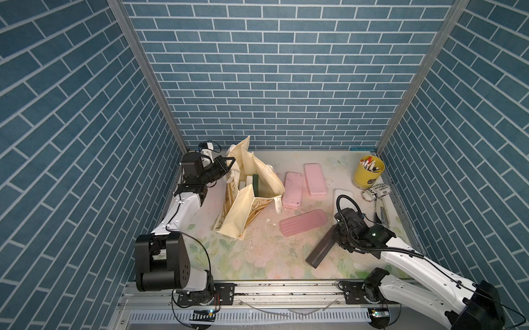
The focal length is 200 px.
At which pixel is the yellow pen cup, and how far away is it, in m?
(369, 168), 1.015 m
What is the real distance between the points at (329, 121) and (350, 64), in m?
0.304
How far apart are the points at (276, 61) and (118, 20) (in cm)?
58.8
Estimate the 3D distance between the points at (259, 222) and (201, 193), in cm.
38.5
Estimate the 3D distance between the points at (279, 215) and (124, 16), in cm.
97.8
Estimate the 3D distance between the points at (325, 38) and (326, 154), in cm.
62.3
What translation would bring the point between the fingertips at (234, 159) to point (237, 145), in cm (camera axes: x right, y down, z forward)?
1.1, -5.8, 0.1
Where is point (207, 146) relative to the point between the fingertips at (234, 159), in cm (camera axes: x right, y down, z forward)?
-9.4, -4.9, -6.0
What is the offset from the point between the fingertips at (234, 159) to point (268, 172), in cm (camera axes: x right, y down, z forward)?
14.1, 5.1, -2.7
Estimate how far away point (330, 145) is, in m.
1.255
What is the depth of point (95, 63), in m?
0.639
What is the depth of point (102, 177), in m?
0.664
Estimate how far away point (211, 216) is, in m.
0.961
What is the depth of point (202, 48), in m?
0.830
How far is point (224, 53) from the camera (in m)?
0.845
